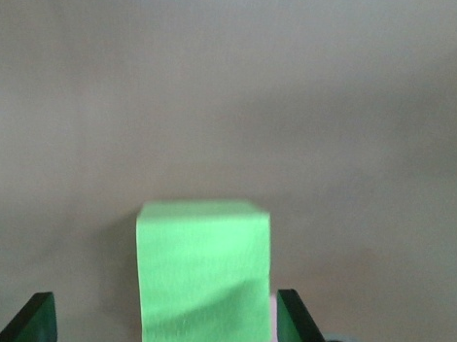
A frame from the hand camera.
Q1. Determine whether the gripper is lined up with the green block to a tolerance of 5 cm.
A1. Yep.

